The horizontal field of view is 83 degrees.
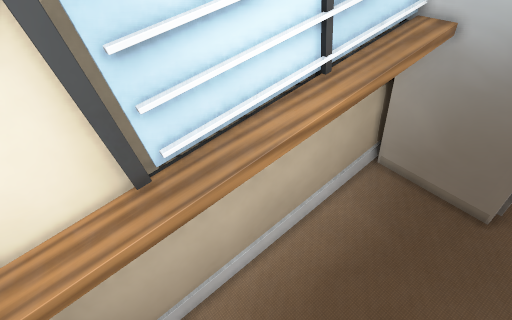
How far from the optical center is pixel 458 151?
3.668 ft

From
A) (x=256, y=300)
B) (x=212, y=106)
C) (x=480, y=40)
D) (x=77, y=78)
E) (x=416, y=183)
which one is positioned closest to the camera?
(x=77, y=78)

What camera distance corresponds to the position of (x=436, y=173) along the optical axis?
1.254m

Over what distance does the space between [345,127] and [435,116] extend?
13.10 inches

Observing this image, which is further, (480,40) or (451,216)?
(451,216)

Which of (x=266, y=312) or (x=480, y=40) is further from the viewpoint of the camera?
(x=266, y=312)

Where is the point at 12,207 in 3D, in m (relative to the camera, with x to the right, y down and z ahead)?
(-0.463, 0.090, 0.551)

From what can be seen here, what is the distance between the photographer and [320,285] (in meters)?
1.126

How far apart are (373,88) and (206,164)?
0.483 meters

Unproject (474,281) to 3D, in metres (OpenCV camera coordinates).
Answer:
(0.794, 0.441, 1.054)

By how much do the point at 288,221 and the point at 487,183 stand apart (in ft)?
2.539

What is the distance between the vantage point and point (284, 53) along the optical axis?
27.10 inches

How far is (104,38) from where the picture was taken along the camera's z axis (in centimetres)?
44.4

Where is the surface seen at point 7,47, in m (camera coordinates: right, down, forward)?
(-0.373, -0.169, 0.435)

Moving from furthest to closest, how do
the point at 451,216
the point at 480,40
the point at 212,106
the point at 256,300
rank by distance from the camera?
the point at 451,216
the point at 256,300
the point at 480,40
the point at 212,106

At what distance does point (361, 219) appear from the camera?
1296mm

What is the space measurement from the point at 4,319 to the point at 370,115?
130.7 cm

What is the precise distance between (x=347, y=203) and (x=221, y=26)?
1.057 metres

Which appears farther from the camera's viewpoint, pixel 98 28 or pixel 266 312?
pixel 266 312

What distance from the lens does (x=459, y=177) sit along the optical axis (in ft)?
3.857

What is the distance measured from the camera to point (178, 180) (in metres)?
0.602

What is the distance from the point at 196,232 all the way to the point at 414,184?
41.50 inches

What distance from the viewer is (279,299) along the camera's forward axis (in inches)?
43.82
